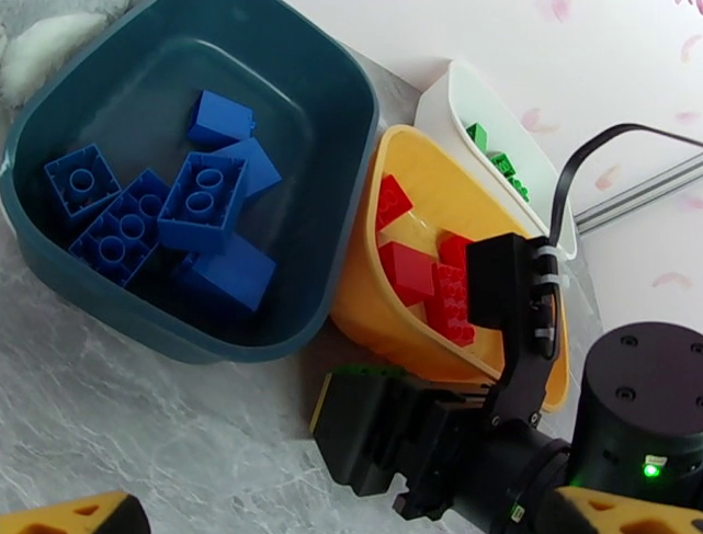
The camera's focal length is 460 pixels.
Question: Tell me how far into the scene the point at (206, 3) sits, measured from the camera. Measure in inches. Answer in JSON.
Answer: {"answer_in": 10.6}

Question: Of the point at (599, 228) and the point at (331, 14), which is a longer way from the camera? Answer in JSON.
Answer: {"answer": "point at (599, 228)"}

Question: Distance from camera: which is greater, the point at (500, 347) or the point at (478, 291)? Answer in JSON.
Answer: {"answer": "point at (500, 347)"}

Question: Depth of the point at (180, 337) from the viewer? Measure in inches. Answer in JSON.
Answer: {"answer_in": 6.1}

